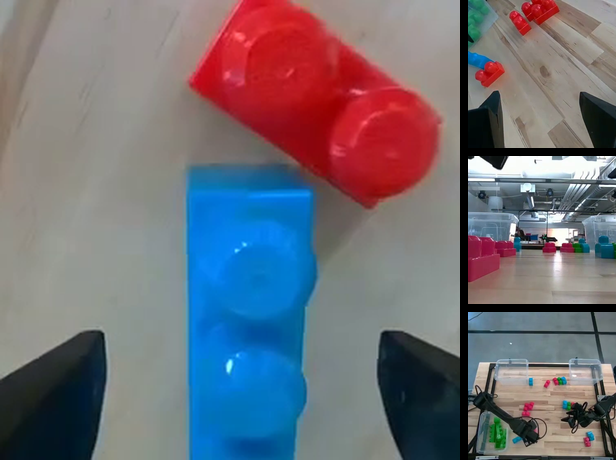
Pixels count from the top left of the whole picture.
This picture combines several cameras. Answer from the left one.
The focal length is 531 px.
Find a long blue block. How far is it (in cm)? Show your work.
Pixel: (248, 351)
Edges: (188, 360), (302, 360)
Apparent size = 302 − 188 = 114 px
Actual size ≈ 2.9 cm
Distance from the camera = focal length × actual size ÷ apparent size = 531 × 2.9 ÷ 114 = 13.5 cm
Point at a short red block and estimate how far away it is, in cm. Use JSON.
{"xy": [322, 92], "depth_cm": 12.2}
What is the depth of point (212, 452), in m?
0.141
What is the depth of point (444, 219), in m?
0.172
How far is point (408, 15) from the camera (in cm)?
15.0
